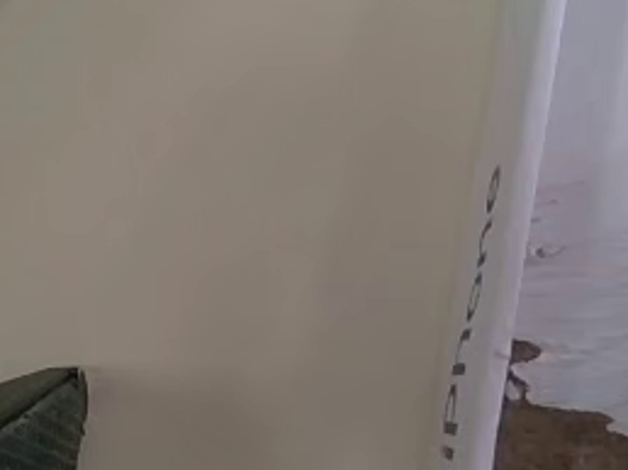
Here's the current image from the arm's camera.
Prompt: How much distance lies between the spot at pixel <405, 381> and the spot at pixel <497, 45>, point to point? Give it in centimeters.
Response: Looks like 4.2 cm.

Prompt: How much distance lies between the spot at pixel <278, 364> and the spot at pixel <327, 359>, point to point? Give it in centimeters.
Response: Looks like 0.6 cm.

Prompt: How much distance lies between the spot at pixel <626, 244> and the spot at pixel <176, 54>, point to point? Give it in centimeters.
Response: Looks like 5.7 cm.

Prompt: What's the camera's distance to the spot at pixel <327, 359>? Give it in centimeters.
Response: Close to 10.9 cm.

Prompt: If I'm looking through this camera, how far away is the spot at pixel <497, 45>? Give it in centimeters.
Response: Around 11.8 cm.

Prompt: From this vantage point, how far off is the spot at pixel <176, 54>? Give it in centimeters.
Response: I'd say 11.6 cm.

